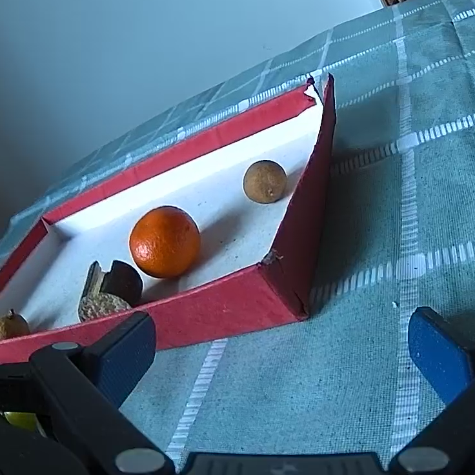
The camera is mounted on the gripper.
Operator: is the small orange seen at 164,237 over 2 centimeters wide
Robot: Yep.
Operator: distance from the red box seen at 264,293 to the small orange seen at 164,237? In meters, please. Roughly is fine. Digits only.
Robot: 0.10
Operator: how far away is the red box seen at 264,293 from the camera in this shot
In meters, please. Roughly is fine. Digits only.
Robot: 0.19
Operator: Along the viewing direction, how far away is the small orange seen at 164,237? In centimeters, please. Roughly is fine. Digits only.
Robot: 27
